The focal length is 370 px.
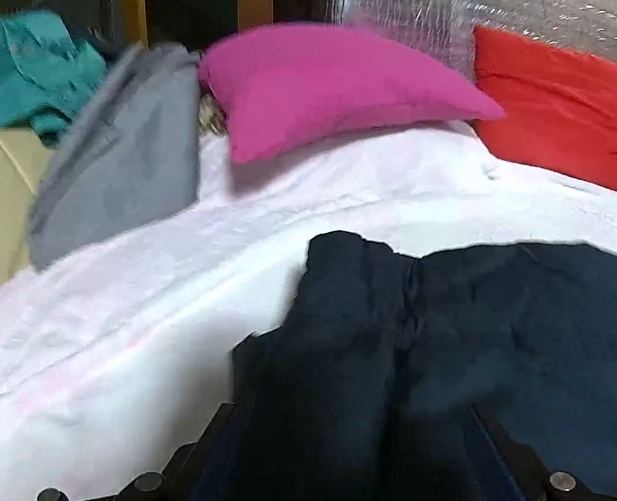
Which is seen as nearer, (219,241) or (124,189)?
(219,241)

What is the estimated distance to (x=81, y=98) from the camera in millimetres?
470

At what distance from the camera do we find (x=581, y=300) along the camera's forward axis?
0.601 feet

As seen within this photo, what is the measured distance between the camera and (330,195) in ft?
1.58

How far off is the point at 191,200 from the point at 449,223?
13.29 inches

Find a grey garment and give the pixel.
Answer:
(118, 159)

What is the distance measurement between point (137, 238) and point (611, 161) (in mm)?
884

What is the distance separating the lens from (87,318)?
1.033 feet

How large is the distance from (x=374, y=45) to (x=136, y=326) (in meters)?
0.47

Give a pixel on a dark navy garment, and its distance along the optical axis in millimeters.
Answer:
(561, 351), 163 millimeters

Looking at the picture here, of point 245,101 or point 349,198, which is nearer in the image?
point 245,101

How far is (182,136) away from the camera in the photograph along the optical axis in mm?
505

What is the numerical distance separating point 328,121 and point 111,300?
0.31 metres

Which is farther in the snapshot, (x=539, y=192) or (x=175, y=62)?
(x=175, y=62)

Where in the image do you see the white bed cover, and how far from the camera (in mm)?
(112, 356), 269 mm

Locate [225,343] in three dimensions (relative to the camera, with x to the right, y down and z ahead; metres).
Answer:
(-0.065, 0.070, 0.272)

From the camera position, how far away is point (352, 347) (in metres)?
0.19

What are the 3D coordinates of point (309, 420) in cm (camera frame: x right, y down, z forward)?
(-0.1, 7.8, 15.6)

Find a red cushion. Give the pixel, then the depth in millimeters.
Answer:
[556,100], 617 millimeters

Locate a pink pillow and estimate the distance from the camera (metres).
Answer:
(327, 81), 0.415 metres

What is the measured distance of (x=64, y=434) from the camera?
8.31 inches

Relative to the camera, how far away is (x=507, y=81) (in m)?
0.67
